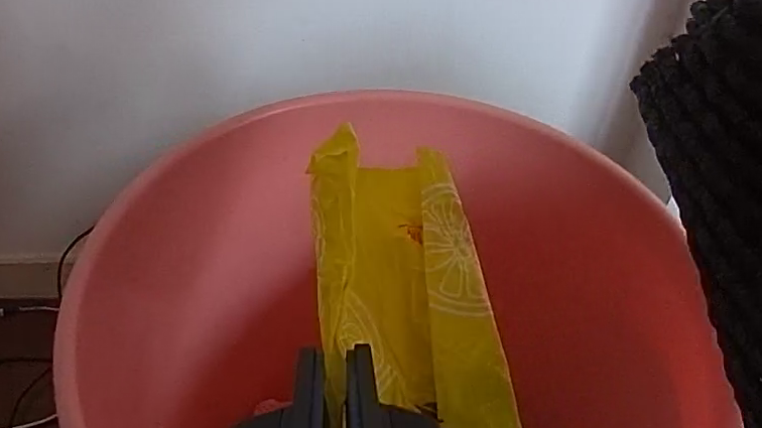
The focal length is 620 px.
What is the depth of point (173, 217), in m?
0.226
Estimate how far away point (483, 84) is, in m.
0.649
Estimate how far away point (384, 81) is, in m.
0.634
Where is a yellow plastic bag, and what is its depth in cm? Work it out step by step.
Location: (399, 270)
Edges: (320, 331), (492, 314)
Apparent span = √((492 - 320)² + (331 - 314)²) = 173 px
Actual span ≈ 3.5 cm
Distance from the camera = focal length × actual span / apparent span = 620 × 3.5 / 173 = 12.5 cm
